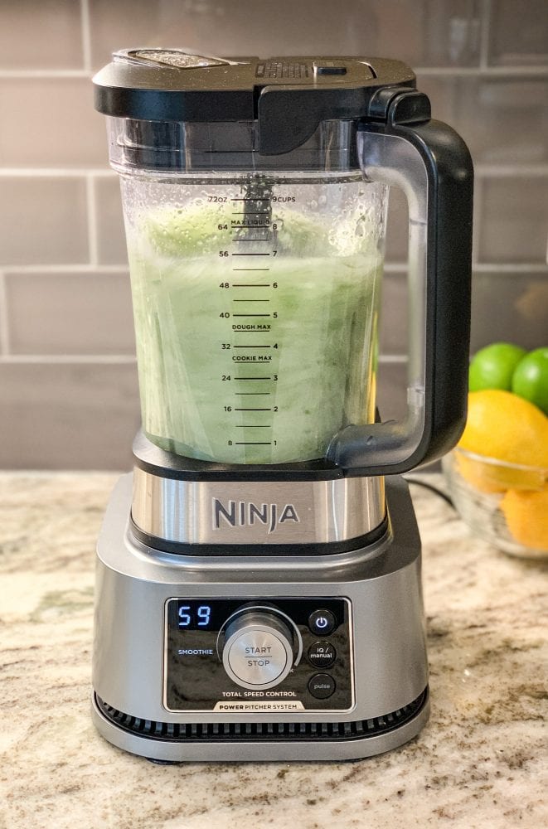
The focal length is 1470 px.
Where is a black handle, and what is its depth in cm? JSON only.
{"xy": [440, 309], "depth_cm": 81.2}
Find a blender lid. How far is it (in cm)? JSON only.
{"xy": [244, 90], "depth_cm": 80.1}
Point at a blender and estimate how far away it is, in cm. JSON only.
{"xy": [277, 407], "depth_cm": 88.3}
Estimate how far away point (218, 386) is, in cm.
88.2
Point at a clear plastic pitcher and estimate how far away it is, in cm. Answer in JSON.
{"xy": [286, 254], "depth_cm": 85.0}
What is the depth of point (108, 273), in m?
1.254
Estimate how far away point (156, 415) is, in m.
0.916
